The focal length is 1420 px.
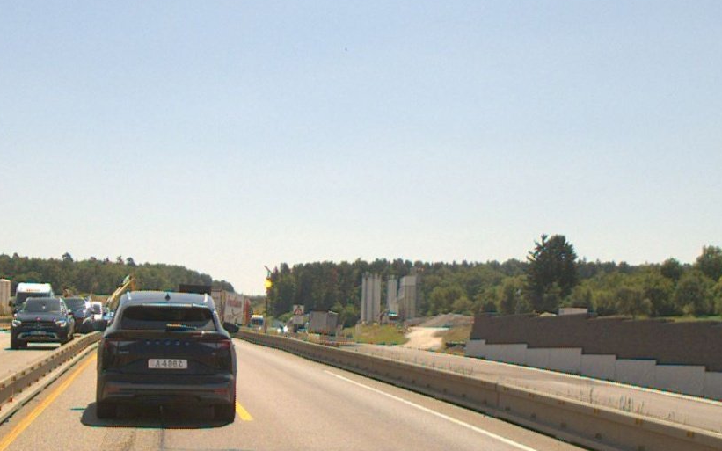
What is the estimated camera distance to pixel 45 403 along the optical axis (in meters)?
20.1

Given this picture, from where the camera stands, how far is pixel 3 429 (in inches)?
643

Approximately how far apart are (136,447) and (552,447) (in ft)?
16.4

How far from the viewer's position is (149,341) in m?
16.8

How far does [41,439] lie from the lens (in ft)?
50.0

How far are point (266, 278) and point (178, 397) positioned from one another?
174 ft

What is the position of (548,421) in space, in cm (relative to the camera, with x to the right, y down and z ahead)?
(249, 251, 1939)

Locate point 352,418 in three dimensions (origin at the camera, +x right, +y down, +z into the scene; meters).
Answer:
(-0.12, 2.52, 19.44)

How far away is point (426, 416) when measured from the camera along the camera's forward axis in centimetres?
2094

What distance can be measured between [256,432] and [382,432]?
148cm

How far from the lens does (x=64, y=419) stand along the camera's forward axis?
695 inches

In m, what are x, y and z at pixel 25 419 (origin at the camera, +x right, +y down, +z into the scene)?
(-4.23, 2.34, 17.57)

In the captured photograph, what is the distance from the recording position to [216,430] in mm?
16939

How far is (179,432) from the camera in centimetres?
1640

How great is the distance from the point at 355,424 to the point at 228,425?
183 centimetres

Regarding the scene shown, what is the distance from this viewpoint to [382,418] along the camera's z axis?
63.8 ft
